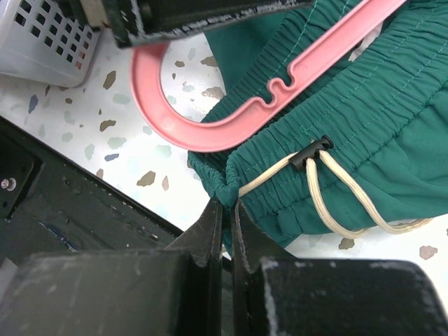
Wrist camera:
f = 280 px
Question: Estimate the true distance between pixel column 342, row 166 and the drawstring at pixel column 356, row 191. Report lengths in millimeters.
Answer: 15 millimeters or so.

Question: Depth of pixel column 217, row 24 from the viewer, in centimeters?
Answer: 10.6 centimeters or so.

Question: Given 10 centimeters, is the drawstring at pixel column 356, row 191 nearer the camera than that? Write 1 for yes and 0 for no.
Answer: 0

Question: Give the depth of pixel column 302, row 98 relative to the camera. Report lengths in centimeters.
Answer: Somewhere near 16.6 centimeters.

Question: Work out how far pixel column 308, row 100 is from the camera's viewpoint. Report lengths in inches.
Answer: It's 6.0 inches away.

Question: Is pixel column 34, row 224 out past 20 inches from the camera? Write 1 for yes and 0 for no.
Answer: 0

